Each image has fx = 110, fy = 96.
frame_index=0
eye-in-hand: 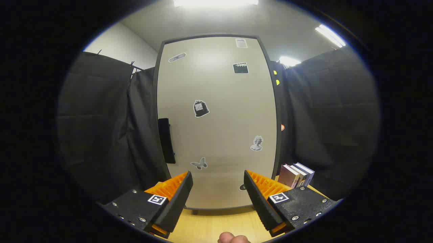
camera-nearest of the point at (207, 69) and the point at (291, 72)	the point at (207, 69)
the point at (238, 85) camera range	227 mm
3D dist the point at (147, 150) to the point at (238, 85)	985 mm
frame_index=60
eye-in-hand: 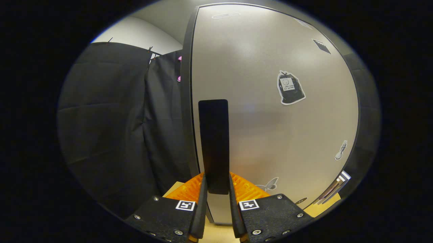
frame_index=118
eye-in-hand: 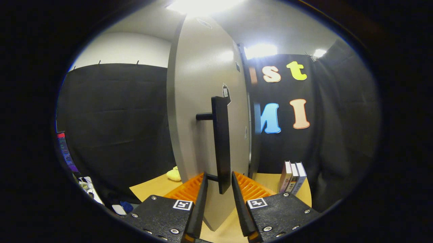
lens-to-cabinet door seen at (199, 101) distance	145 mm
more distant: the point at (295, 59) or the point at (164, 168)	the point at (164, 168)
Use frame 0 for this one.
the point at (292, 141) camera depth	879 mm
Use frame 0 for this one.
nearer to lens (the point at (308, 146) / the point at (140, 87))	the point at (308, 146)
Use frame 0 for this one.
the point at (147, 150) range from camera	822 mm
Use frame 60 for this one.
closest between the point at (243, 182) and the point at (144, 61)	the point at (243, 182)
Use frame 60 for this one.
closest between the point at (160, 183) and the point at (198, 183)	the point at (198, 183)
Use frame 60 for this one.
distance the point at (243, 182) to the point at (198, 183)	50 mm
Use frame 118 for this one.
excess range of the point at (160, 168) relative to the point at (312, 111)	393 mm
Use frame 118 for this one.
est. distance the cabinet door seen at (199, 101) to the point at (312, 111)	1013 mm
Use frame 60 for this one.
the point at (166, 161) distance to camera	778 mm
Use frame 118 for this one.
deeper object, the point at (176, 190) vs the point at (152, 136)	the point at (152, 136)
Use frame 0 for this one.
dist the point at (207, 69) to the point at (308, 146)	1010 mm
